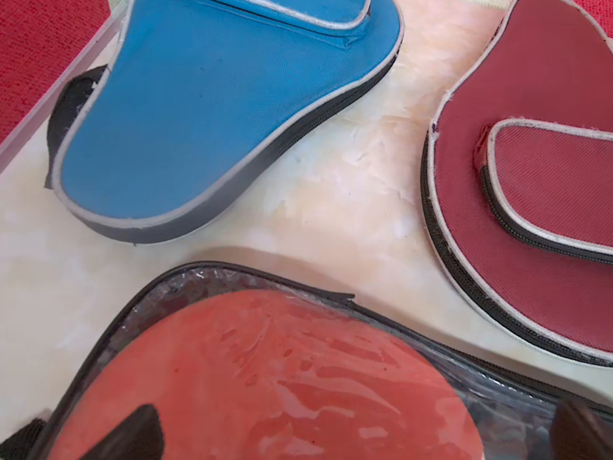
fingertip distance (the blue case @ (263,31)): 0.23 m.
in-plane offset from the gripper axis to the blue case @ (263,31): Left by 0.06 m, up by 0.07 m.
